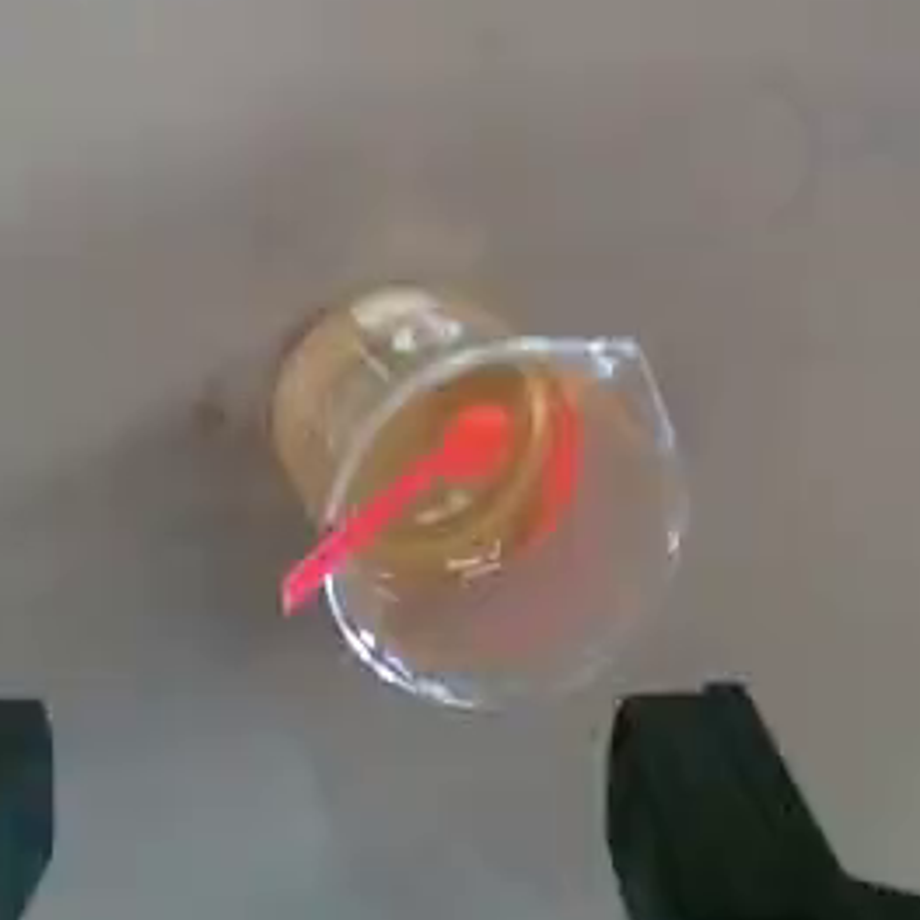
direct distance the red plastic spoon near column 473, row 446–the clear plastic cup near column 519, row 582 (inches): 1.6
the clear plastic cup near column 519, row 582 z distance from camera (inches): 12.8
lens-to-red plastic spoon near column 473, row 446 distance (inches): 13.8
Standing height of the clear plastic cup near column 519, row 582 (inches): 3.7
